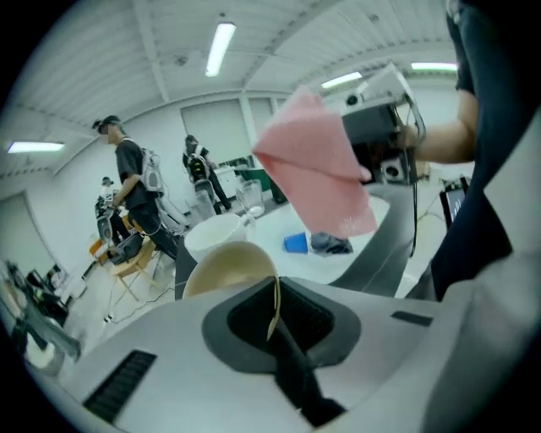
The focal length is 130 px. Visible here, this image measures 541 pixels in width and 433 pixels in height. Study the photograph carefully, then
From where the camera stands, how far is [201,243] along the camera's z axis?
6.89 inches

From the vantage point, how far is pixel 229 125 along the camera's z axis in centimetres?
296.2

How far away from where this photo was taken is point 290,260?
0.25 meters

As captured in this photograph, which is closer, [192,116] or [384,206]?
[384,206]

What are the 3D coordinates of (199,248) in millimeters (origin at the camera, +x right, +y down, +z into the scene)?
(-106, 48, 166)

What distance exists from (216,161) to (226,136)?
72.3 centimetres

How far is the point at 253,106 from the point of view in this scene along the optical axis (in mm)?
3035

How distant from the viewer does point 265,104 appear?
10.458 ft

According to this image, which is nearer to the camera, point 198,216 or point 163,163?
point 198,216

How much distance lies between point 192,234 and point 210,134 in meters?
3.67

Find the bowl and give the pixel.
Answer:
(226, 269)

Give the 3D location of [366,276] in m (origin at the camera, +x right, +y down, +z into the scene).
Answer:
(0.156, 0.102, 0.173)

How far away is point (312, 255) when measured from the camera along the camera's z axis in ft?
0.81

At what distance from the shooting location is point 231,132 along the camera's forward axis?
10.026ft

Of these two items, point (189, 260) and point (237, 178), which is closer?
point (189, 260)

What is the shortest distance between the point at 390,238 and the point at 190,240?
1.311 ft

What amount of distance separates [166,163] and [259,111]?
297.9 cm

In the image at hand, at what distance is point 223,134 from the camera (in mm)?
2980
